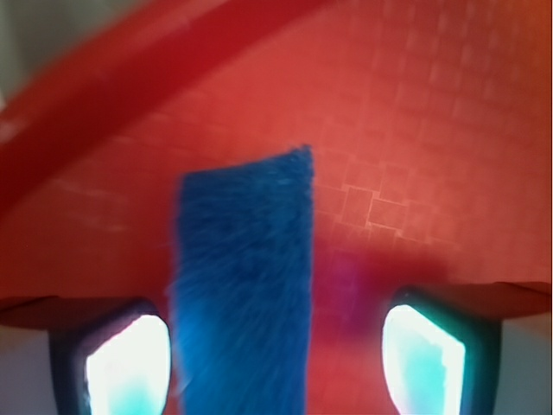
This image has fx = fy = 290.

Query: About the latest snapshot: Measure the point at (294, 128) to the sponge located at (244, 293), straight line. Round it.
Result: around 6 cm
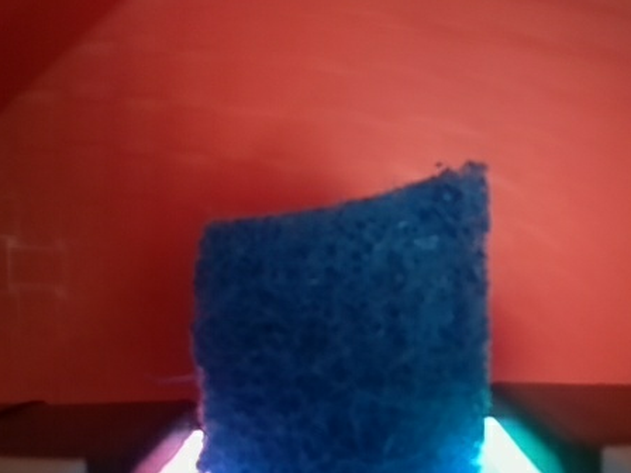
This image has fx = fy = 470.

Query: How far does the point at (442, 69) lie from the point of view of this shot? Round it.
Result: around 10 cm
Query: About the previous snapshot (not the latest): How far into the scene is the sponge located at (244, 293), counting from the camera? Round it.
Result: around 9 cm
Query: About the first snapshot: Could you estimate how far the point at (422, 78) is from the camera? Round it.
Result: around 10 cm
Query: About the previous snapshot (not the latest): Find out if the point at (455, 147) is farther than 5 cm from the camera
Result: yep
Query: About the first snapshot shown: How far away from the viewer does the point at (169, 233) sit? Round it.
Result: around 9 cm
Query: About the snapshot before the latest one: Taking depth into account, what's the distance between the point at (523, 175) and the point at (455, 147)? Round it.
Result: around 3 cm
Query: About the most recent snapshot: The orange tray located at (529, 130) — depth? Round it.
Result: around 10 cm
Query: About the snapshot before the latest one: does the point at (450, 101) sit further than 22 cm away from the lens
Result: nope
